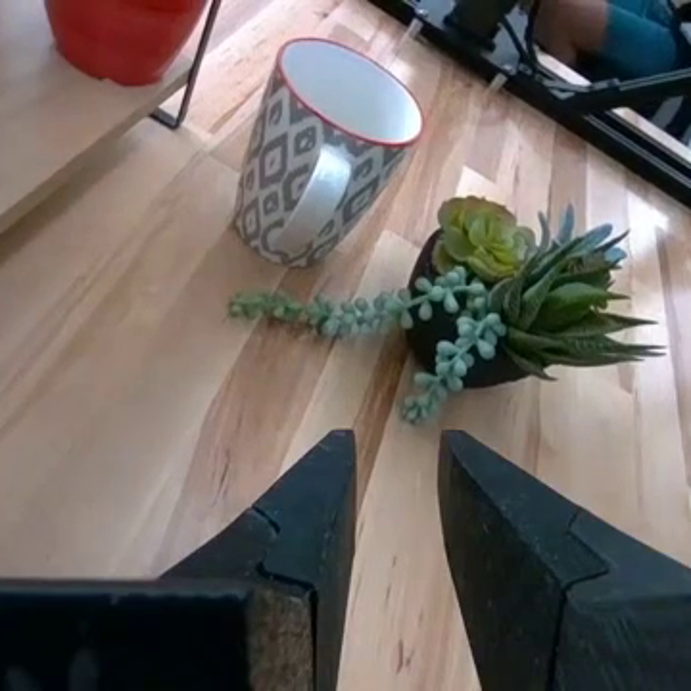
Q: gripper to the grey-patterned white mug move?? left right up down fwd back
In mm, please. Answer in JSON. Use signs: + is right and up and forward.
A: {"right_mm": -21, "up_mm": 43, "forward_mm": 211}
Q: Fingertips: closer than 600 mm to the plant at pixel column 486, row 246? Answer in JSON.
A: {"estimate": true}
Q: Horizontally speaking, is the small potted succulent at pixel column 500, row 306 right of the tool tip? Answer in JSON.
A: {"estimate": true}
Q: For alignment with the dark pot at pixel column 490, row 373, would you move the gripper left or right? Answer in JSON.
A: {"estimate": "right"}
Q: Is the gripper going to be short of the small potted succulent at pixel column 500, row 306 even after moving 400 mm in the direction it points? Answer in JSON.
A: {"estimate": false}
